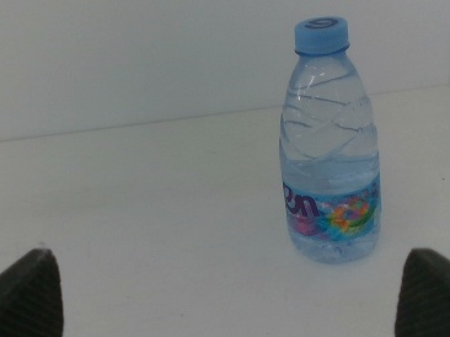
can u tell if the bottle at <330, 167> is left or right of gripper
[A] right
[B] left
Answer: [A]
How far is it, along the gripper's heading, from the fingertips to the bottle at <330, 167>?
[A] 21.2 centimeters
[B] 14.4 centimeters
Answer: [A]
